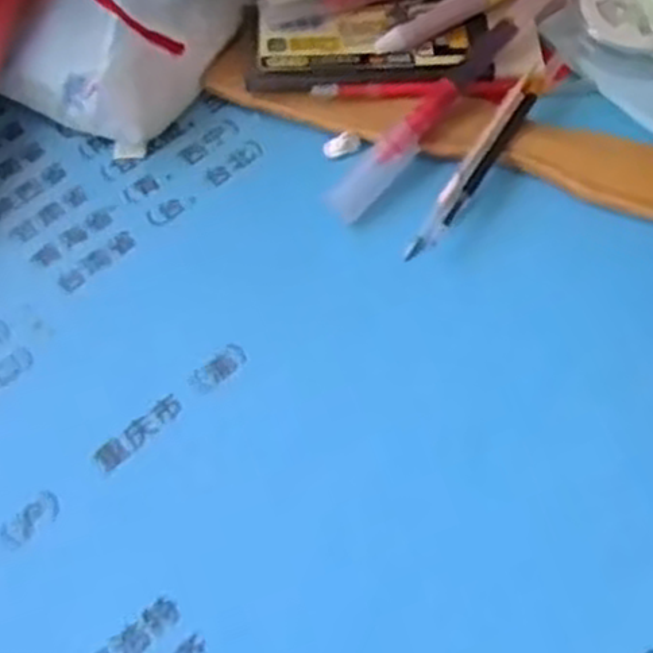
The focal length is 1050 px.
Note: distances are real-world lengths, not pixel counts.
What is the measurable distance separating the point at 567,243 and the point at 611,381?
5.4cm

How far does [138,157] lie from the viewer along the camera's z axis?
0.42m

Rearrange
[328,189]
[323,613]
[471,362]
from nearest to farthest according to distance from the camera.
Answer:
1. [323,613]
2. [471,362]
3. [328,189]

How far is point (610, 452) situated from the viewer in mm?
335

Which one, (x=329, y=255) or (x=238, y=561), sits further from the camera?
(x=329, y=255)

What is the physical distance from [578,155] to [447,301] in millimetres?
78

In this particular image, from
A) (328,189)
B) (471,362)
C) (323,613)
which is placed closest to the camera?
(323,613)

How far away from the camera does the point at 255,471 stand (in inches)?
13.70

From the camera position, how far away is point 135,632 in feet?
1.06

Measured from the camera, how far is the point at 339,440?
1.157 feet

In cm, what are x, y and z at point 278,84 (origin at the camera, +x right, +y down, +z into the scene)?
(-1.9, -9.5, 40.9)

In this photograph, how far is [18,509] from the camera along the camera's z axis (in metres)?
0.35

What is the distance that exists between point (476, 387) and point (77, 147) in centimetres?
18.9

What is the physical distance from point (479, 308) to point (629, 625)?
115 millimetres

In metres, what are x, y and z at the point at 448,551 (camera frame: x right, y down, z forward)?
(0.038, 0.069, 0.329)

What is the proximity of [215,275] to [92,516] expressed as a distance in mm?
95

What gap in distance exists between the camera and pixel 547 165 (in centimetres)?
38.6

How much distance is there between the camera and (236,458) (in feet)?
1.15

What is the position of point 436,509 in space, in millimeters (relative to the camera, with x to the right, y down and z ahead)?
(35, 58, 336)

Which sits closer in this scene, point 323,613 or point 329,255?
point 323,613

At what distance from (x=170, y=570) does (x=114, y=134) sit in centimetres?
17.6

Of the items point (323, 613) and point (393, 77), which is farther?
point (393, 77)

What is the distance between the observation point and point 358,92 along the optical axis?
408 mm
